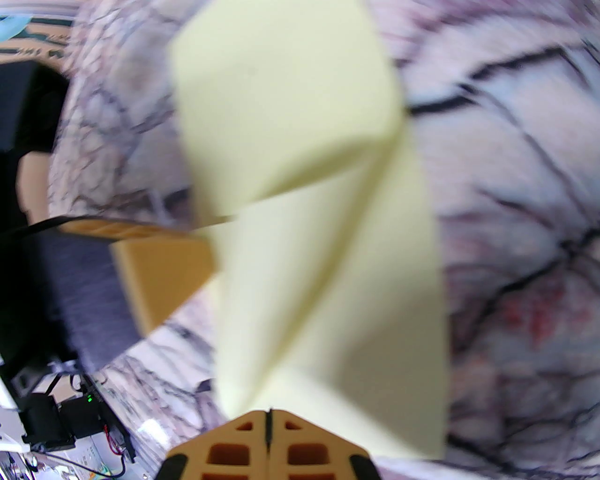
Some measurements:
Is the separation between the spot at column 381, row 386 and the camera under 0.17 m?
yep

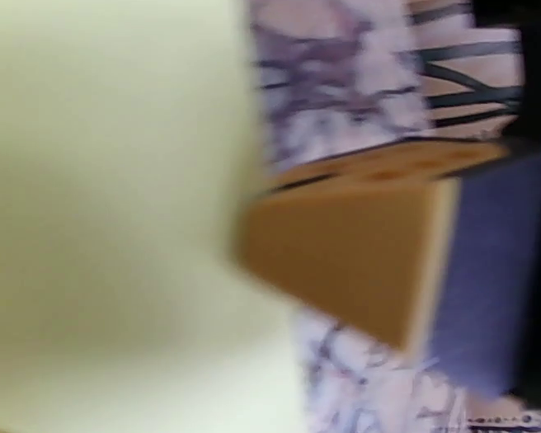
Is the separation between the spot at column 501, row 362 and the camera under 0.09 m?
nope

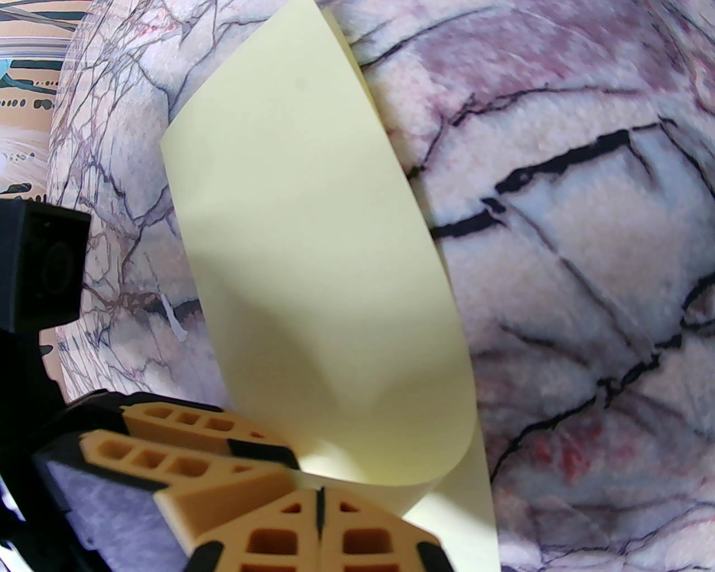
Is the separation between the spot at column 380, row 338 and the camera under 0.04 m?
nope

